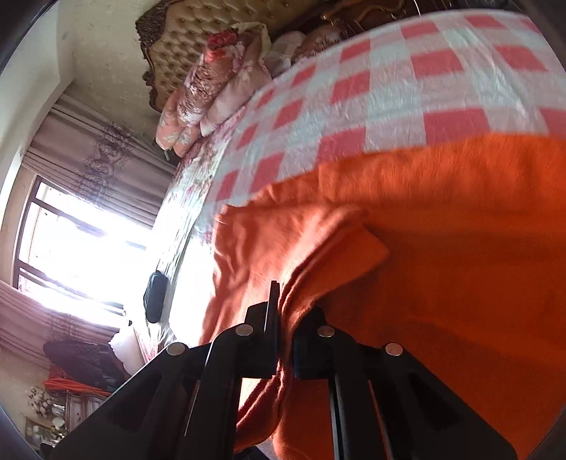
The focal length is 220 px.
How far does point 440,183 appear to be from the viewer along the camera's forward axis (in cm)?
9.5

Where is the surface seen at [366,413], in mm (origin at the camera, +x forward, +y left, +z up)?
(41, -22, -48)

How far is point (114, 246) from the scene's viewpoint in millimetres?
2077

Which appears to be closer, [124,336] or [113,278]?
[124,336]

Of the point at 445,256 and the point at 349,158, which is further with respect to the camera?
the point at 349,158

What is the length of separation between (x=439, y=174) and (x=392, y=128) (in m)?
0.084

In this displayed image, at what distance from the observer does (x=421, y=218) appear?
10.4cm

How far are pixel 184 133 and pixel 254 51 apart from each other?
89.0 centimetres

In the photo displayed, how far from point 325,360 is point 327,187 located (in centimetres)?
12.9

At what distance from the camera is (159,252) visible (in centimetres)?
119.3

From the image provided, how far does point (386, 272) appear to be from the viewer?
114 millimetres

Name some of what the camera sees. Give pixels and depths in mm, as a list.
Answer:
- pants [460,247]: 89 mm

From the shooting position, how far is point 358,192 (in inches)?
5.49

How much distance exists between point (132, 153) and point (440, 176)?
283.3 centimetres

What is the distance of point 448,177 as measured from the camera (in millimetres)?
91

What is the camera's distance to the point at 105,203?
189.1cm

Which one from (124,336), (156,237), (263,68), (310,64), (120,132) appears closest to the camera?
(310,64)

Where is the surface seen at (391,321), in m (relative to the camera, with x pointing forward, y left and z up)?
(0.106, -0.060, -0.049)
